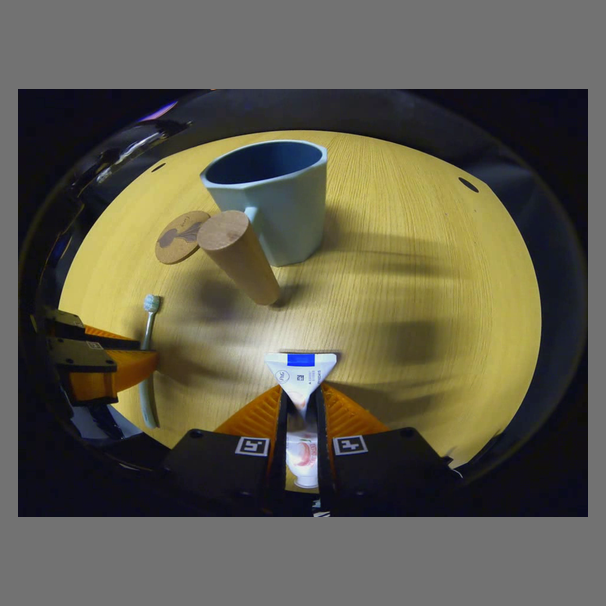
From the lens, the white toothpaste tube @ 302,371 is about 116 mm away.
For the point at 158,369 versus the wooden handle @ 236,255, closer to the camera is the wooden handle @ 236,255.
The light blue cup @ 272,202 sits 75 mm from the camera.
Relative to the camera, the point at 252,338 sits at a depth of 137 mm.
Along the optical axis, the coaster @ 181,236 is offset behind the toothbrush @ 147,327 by 21 mm.
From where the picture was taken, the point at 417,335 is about 127 mm away.
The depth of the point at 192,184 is 198 mm.
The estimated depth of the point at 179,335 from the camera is 142 mm.
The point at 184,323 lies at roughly 144 mm from the camera.
